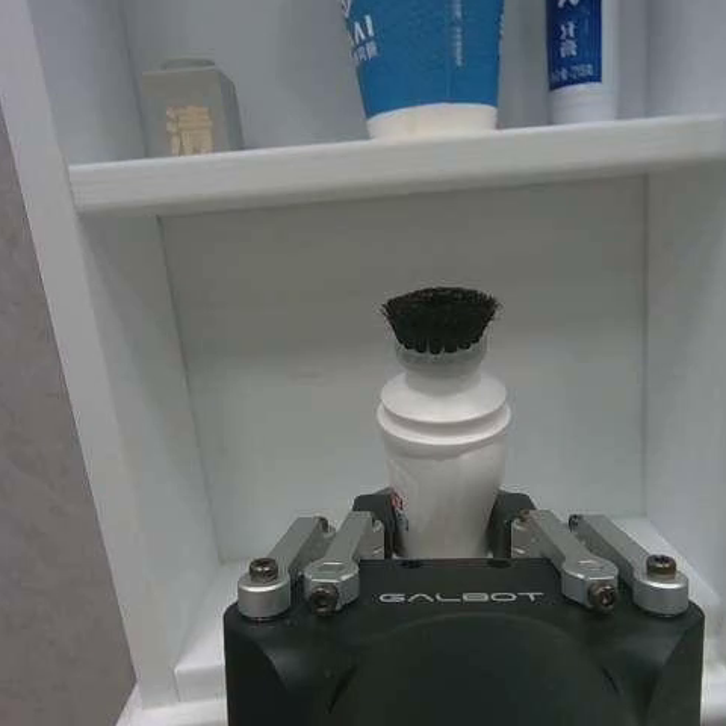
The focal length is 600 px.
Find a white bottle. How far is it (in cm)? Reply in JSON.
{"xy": [581, 26], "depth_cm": 27.5}
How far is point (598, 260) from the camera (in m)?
0.340
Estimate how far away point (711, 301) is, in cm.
26.9
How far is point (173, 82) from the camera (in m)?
0.250
